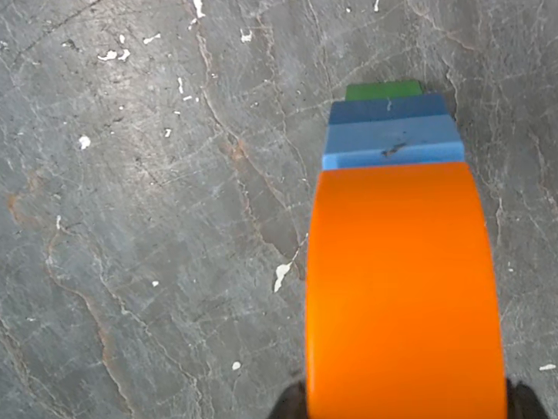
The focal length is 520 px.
1. which one is more distant the surface at x=31, y=410 or the orange round-top brick at x=405, y=298
The surface at x=31, y=410.
2. What's the camera's distance to the surface at x=277, y=145?
Approximately 23.7 cm.
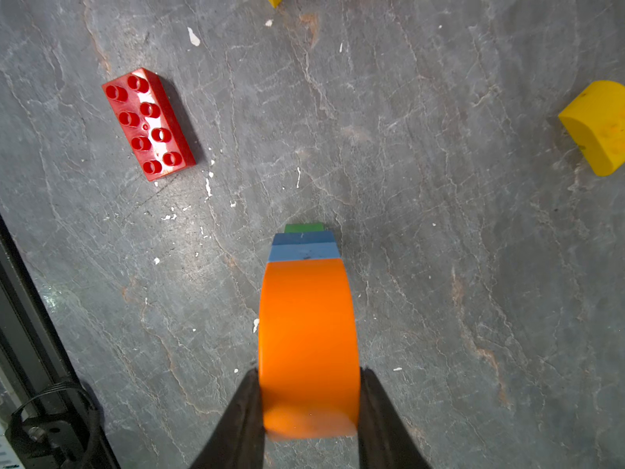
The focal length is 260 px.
3. which one is more distant the surface at x=34, y=319 or the rounded orange brick at x=309, y=344
The surface at x=34, y=319.
4. What's the camera's distance to the surface at x=400, y=69?
Approximately 19.4 cm.
